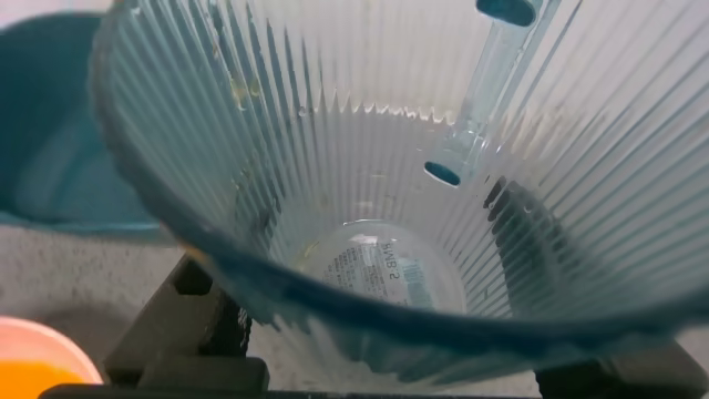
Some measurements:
Which of these two is further from the camera: pixel x=103, y=351, pixel x=85, y=144? Answer: Pixel x=85, y=144
Need the closer of pixel x=93, y=19 and pixel x=21, y=365 to the camera. Answer: Pixel x=21, y=365
What's the 3D distance pixel x=21, y=365 to pixel x=103, y=351? No need to be exact. Answer: 48 millimetres
what depth is pixel x=150, y=286 at
No need to be exact. Answer: 269 millimetres
What's the straight distance from pixel x=93, y=19 over to pixel x=32, y=180? No need to be exact. Answer: 147 millimetres
What is the depth value of pixel x=32, y=180? No need to be exact. Answer: 285 millimetres
